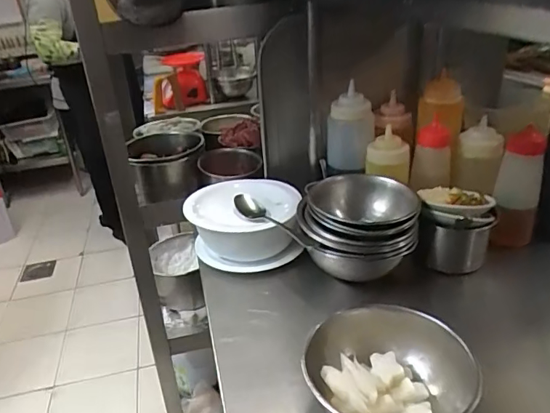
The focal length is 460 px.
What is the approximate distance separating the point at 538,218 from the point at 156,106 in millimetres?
1370

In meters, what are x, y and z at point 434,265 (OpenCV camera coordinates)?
(0.241, 0.089, 0.723)

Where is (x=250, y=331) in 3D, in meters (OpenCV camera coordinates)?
(-0.035, 0.173, 0.646)

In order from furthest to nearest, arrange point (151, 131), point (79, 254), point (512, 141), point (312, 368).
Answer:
1. point (79, 254)
2. point (151, 131)
3. point (512, 141)
4. point (312, 368)

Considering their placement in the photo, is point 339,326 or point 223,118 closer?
point 339,326

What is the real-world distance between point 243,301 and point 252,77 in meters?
1.316

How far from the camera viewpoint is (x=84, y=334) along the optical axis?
1.990m

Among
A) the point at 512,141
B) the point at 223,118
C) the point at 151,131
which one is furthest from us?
the point at 223,118

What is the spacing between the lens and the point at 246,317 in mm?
666

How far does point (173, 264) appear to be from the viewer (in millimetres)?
1305

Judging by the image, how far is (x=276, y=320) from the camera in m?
0.661

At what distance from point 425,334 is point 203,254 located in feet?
1.307

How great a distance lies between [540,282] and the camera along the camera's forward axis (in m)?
0.748

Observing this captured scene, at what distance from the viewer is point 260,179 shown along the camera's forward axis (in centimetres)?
87.6

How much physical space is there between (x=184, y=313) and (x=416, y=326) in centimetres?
75.8

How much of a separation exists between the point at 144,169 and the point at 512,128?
0.658m

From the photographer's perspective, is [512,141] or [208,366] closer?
[512,141]

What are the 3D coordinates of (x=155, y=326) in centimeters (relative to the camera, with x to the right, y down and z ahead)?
(-26.4, 26.4, 100.6)

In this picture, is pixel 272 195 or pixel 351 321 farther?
pixel 272 195

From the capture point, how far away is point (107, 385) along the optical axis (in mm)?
1689

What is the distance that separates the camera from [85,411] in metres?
1.633

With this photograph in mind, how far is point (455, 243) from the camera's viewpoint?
70.8cm

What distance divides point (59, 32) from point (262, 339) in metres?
1.939
